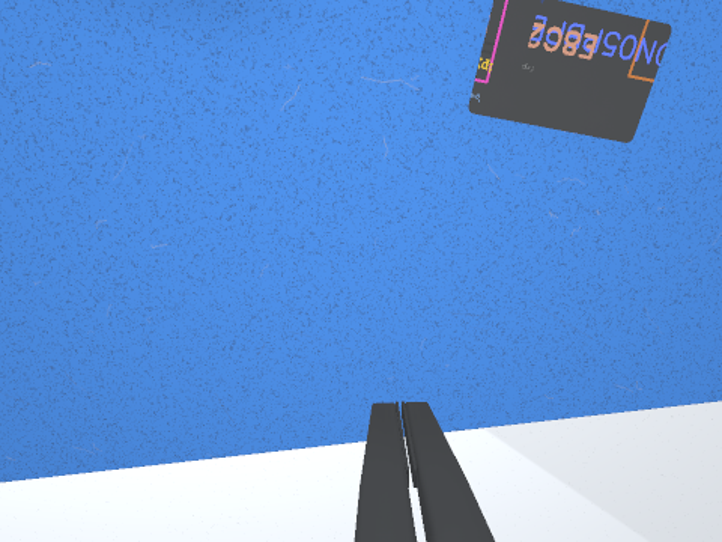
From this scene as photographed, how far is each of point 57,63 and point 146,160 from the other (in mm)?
55

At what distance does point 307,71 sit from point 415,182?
0.07m

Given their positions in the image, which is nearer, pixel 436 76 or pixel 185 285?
pixel 436 76

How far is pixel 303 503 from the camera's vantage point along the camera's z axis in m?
1.45

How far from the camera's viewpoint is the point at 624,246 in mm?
240

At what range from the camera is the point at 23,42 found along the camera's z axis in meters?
0.20

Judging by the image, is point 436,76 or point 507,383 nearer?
point 436,76

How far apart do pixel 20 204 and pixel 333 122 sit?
16.6cm

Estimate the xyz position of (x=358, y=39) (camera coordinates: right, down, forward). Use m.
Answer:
(-0.001, -0.107, 0.204)

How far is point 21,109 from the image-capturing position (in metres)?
0.21

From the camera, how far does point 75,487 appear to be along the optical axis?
140.6 cm

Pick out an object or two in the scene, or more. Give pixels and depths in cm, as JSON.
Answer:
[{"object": "card", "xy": [567, 66], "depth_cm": 20.9}]

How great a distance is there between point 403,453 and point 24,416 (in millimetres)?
275

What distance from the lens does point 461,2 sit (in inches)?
7.87

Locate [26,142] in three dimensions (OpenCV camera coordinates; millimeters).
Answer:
(-164, -63, 215)

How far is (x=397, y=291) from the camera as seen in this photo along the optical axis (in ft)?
0.81

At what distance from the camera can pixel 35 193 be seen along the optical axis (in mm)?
223
